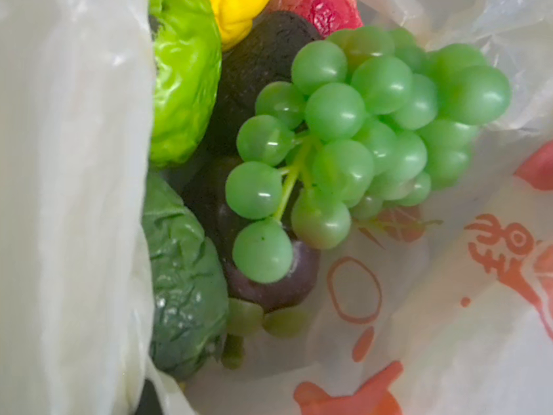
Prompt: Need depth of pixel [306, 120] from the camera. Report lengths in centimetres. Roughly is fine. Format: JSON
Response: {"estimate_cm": 16}

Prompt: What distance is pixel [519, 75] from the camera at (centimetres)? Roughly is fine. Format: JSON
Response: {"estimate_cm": 21}

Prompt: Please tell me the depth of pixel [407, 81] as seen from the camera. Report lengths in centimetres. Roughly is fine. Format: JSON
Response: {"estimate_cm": 16}

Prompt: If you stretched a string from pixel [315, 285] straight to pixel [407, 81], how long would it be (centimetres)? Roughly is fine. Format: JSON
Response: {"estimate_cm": 7}

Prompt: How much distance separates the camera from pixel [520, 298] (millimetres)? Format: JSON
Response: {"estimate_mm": 141}

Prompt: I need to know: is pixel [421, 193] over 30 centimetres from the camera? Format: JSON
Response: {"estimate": false}

